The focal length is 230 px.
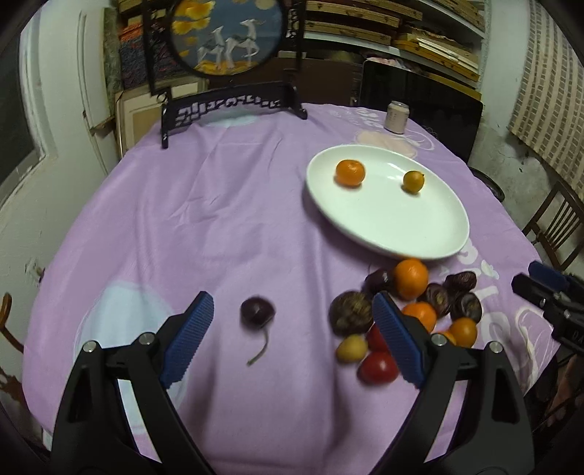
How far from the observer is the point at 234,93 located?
487 millimetres

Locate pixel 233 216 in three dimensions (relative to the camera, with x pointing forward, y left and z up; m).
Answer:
(0.272, 0.073, 0.020)

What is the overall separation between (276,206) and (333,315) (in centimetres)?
16.1

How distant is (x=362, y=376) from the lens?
154mm

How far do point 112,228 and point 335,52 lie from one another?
1377 mm

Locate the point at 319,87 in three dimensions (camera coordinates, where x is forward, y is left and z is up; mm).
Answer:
(1071, -153, 812)

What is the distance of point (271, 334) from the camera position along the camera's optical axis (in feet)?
0.590

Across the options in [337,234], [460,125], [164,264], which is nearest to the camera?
[164,264]

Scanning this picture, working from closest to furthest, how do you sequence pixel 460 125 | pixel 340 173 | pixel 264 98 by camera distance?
pixel 340 173 → pixel 264 98 → pixel 460 125

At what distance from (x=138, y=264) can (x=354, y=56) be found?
1.447 metres

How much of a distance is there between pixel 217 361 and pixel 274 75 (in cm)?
130.9

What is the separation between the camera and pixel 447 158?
46.6 centimetres

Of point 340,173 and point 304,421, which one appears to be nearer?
point 304,421

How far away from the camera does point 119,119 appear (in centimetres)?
95.0

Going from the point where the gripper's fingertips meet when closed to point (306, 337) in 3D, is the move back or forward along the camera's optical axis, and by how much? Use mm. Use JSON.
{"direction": "forward", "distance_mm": 49}

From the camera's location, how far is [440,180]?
32.7cm

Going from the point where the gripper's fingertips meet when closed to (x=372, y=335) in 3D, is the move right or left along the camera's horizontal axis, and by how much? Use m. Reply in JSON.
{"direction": "right", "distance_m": 0.067}

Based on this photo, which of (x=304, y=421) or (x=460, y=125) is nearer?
(x=304, y=421)

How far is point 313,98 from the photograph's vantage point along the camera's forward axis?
1114 mm

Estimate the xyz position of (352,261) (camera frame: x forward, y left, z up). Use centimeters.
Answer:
(24.0, -6.6, -3.3)

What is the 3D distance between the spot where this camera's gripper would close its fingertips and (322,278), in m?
0.096

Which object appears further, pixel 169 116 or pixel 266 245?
pixel 169 116

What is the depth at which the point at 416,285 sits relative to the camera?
0.617 feet

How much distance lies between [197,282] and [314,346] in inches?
4.96

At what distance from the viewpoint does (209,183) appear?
319 mm

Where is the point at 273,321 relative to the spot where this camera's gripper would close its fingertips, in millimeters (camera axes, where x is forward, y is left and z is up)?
(58, 16, -45)

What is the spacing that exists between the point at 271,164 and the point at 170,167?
0.623 ft
